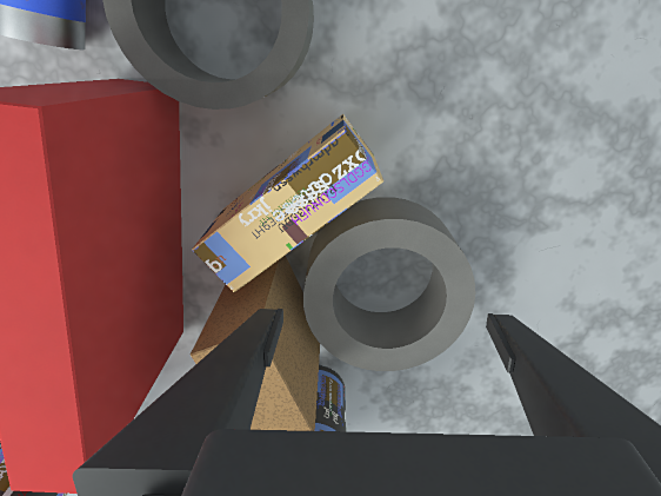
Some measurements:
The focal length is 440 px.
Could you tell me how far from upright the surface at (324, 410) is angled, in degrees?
0
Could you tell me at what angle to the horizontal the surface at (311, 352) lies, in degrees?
90
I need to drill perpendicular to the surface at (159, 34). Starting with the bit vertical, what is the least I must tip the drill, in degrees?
90
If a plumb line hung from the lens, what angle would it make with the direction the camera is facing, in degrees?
23
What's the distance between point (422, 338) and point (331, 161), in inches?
6
